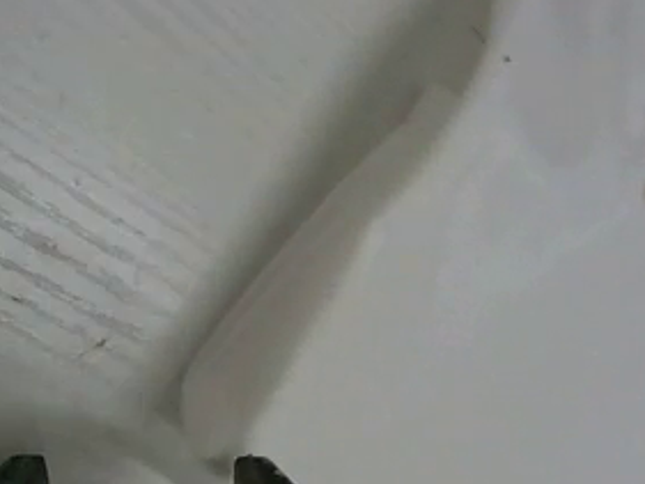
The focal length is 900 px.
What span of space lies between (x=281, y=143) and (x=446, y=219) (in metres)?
0.05

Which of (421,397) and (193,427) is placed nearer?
(193,427)

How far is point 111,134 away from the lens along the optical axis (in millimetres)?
151

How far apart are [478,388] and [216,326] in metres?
0.09

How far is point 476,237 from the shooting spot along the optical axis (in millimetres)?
222

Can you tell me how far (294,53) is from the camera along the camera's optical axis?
7.01 inches

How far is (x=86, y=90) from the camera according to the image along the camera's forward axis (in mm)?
147

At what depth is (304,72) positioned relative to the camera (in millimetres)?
180

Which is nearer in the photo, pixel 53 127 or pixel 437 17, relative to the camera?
pixel 53 127

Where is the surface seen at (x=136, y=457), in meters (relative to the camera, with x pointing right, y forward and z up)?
(-0.034, 0.159, -0.039)

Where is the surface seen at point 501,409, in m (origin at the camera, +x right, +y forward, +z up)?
(0.045, 0.237, -0.043)

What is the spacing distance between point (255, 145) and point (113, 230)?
35mm

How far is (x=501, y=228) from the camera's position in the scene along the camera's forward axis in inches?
8.99

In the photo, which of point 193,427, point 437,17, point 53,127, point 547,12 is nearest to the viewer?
point 53,127

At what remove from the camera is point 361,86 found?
0.19 meters

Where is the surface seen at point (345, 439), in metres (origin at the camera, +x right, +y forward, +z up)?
(0.005, 0.197, -0.043)

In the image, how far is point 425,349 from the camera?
213mm

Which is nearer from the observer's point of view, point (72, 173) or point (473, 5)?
point (72, 173)

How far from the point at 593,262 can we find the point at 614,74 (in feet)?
0.16

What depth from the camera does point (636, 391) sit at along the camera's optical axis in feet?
0.93

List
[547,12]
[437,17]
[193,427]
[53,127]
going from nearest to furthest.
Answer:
1. [53,127]
2. [193,427]
3. [437,17]
4. [547,12]

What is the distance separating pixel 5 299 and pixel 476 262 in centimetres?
12.1
